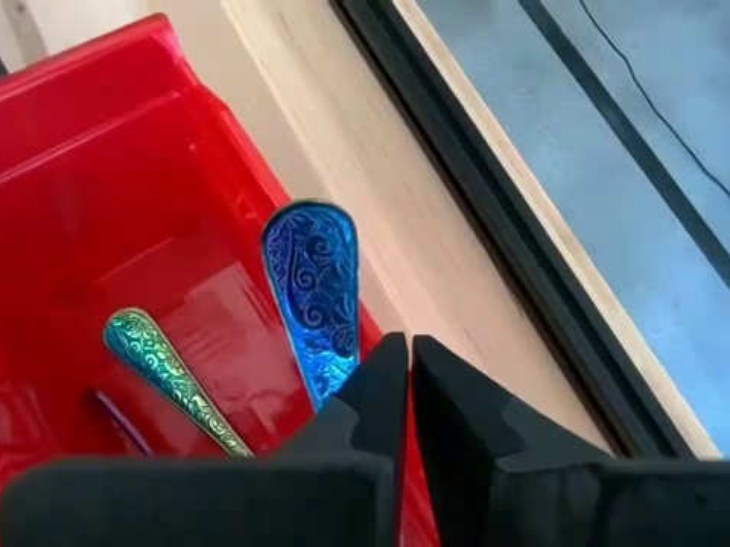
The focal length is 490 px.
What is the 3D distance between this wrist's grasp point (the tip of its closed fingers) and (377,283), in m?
0.116

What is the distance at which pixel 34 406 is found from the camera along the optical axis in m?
0.178

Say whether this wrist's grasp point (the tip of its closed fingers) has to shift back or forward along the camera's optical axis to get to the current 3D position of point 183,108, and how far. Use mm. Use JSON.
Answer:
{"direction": "forward", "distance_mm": 52}

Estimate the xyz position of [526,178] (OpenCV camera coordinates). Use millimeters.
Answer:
(76, -45, 233)

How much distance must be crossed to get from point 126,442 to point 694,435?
22.6 centimetres

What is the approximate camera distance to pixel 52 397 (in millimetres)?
183

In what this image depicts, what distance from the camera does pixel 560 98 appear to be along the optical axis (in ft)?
4.915

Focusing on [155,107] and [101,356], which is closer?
[155,107]

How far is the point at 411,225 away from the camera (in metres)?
0.234

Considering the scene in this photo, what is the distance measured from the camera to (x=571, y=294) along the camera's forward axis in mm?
220

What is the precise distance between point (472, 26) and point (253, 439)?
5.329 feet

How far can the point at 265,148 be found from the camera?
23.7 cm

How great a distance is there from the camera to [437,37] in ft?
0.834

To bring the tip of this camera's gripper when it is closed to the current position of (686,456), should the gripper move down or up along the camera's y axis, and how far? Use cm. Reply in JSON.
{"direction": "down", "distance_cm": 5.6}

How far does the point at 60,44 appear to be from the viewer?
0.240 m

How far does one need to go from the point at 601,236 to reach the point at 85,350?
1.428 metres

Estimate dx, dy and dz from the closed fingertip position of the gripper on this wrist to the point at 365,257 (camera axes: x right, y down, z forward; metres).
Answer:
(-0.010, -0.025, 0.118)

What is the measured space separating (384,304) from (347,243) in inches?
4.94

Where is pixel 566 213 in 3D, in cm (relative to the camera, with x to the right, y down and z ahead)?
(56.8, -17.0, 139.3)

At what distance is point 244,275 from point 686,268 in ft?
4.981

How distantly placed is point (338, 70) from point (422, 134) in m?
0.055

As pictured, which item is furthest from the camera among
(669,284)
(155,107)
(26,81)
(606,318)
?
(669,284)

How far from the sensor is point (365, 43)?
0.851 feet

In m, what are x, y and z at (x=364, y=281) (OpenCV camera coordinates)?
(0.000, 0.004, 0.224)

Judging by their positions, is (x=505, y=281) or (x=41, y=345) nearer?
(x=41, y=345)

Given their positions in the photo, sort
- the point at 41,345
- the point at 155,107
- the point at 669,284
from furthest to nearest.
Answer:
the point at 669,284, the point at 41,345, the point at 155,107

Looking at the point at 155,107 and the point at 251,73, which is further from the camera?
the point at 251,73
